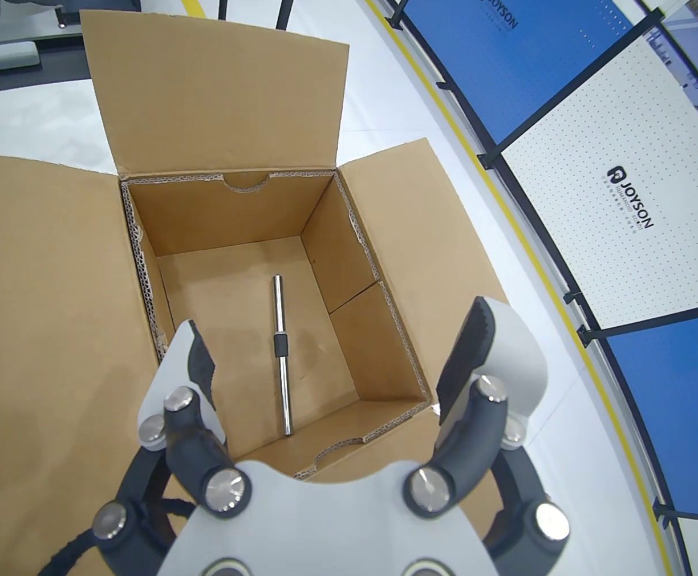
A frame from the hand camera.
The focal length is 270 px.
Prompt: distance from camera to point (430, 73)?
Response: It's roughly 80.9 in from the lens.

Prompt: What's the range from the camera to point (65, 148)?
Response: 14.5 in from the camera.

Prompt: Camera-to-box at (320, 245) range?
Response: 16.5 in, roughly.

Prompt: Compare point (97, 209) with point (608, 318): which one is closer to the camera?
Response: Pretty sure it's point (97, 209).

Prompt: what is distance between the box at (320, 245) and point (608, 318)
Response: The distance is about 90.9 in.

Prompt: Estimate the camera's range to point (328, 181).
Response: Depth: 13.9 in.

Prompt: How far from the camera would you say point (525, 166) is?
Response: Approximately 72.0 in.

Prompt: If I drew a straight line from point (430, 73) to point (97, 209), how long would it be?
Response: It's about 101.4 in.

